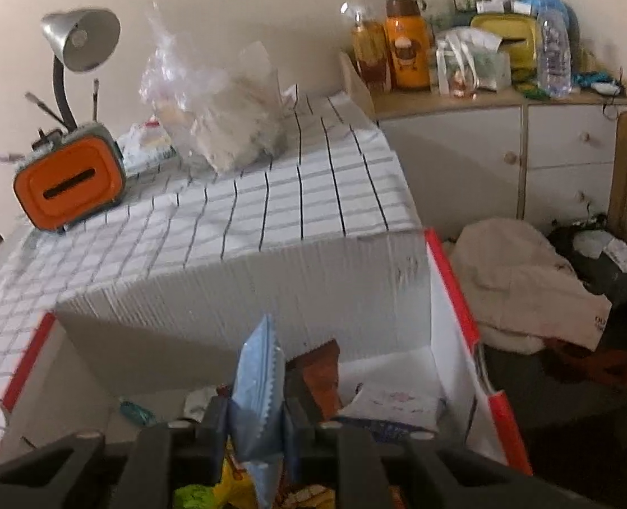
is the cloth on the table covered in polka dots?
no, it has a grid of dark lines

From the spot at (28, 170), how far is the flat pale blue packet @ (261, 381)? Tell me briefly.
I get 65.9 cm.

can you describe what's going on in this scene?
a gripper is holding a pale blue packet over an open cardboard box with some colourful packets inside. behind the box is a table with a checked cloth, holding an orange-fronted object with a lamp-like head and a clear plastic bag. to the right there's a white cabinet with bottles and other clutter on top, and a pale cloth item lower down in front of it.

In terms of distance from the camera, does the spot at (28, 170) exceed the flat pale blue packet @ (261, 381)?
Yes

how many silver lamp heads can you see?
there's just one.

